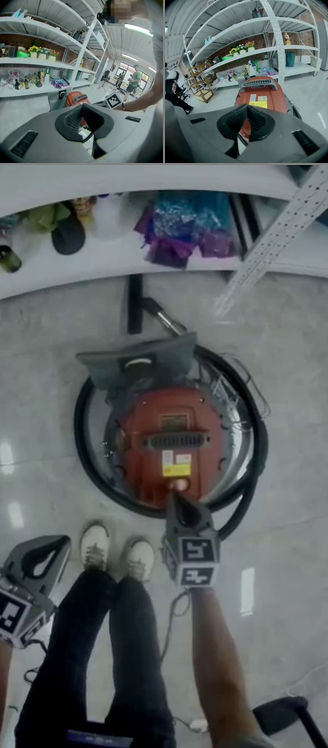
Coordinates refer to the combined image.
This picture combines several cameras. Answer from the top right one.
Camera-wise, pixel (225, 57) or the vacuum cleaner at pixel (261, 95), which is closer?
Of pixel (225, 57) and the vacuum cleaner at pixel (261, 95), nearest the camera position is the vacuum cleaner at pixel (261, 95).
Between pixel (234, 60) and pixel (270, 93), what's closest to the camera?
Comparing how far pixel (234, 60) and pixel (270, 93) are from the camera, the nearer is pixel (270, 93).
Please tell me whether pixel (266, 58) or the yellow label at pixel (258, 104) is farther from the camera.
Between the yellow label at pixel (258, 104) and pixel (266, 58), the one that lies farther from the camera is pixel (266, 58).
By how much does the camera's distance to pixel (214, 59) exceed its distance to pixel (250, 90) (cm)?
Pixel (214, 59) is farther from the camera than pixel (250, 90) by 88.2 centimeters.
